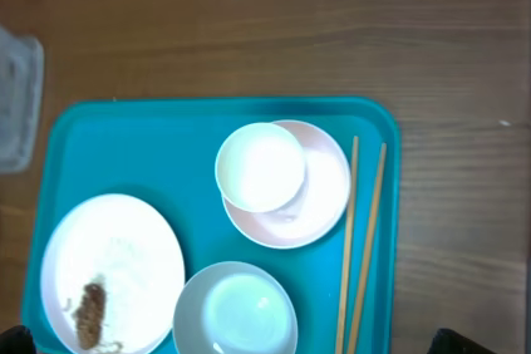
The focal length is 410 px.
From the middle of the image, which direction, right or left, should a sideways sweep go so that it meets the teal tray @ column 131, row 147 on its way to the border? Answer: left
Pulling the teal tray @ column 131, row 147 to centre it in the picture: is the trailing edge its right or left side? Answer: left
